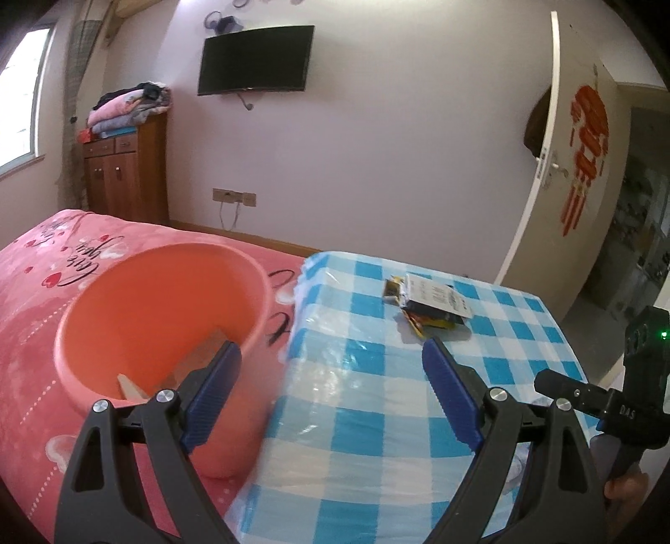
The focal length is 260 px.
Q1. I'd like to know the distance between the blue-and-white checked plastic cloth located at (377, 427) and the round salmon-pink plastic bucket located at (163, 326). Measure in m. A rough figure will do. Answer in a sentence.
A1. The 3D distance between the blue-and-white checked plastic cloth located at (377, 427) and the round salmon-pink plastic bucket located at (163, 326) comes to 0.28 m.

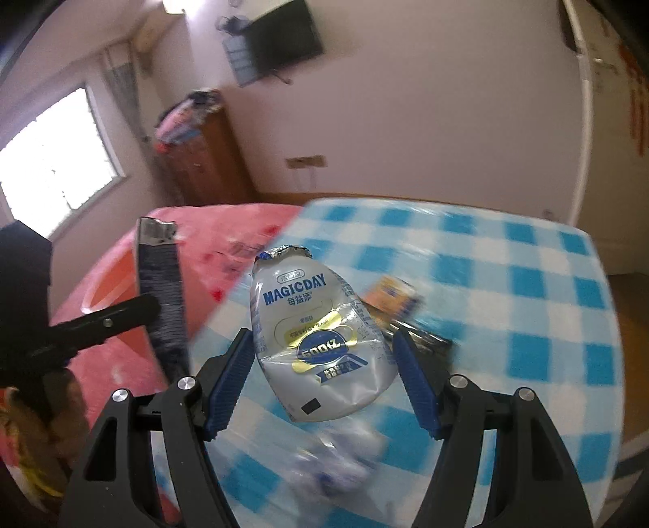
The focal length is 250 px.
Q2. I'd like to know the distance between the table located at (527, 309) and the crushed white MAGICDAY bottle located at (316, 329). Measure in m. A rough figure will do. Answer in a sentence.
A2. The 3D distance between the table located at (527, 309) and the crushed white MAGICDAY bottle located at (316, 329) comes to 0.28 m.

